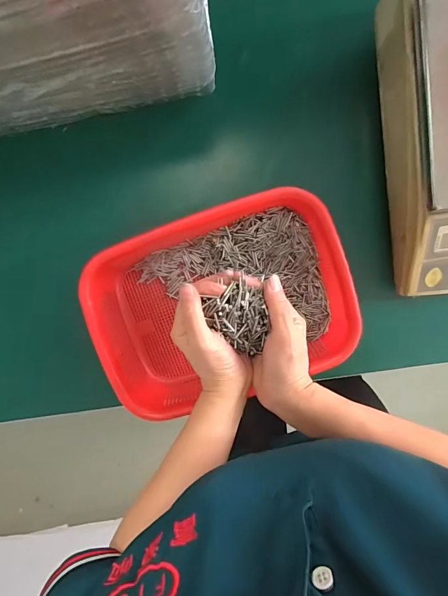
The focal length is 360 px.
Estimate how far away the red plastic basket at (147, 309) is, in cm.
43.0
